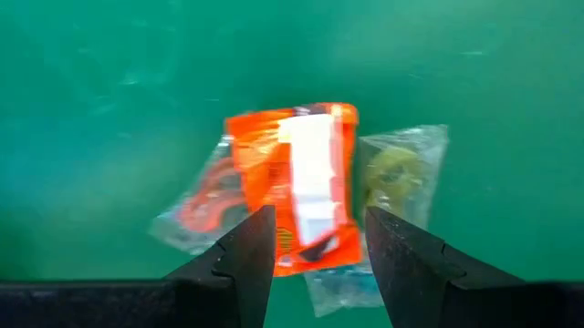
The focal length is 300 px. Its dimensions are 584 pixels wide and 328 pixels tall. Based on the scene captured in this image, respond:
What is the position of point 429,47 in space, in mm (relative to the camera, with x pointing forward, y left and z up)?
(127, -58, 51)

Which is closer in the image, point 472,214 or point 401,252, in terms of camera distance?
point 401,252

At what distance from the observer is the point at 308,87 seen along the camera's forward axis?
5.19 inches

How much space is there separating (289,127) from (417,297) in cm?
7.2

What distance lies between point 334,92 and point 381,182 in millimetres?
51

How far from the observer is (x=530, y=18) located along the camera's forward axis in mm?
124

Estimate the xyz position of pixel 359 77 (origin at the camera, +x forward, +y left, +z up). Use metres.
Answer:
(0.131, -0.029, 0.039)

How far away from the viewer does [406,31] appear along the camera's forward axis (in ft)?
0.408

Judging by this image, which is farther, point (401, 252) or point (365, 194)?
point (365, 194)

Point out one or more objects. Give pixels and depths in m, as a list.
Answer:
- orange-red candy (297,186): 0.119 m

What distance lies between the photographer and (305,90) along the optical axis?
132 millimetres

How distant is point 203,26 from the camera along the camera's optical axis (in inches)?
4.81

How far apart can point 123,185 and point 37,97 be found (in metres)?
0.053

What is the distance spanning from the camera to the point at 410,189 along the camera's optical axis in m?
0.148

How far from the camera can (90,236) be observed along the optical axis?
0.157 meters

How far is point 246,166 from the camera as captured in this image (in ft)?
0.392

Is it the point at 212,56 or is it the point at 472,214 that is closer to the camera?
the point at 212,56

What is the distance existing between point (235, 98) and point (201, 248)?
0.276 feet
